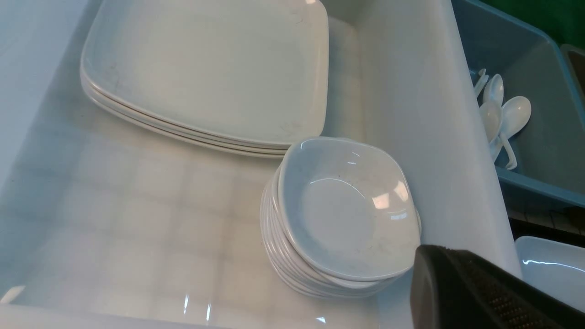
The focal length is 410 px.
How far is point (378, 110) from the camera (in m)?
0.481
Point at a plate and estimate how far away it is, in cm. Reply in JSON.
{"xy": [222, 76], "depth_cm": 42.1}
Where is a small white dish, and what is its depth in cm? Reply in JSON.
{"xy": [348, 213], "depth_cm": 36.1}
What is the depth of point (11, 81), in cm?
35.0
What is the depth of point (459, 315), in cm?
8.1
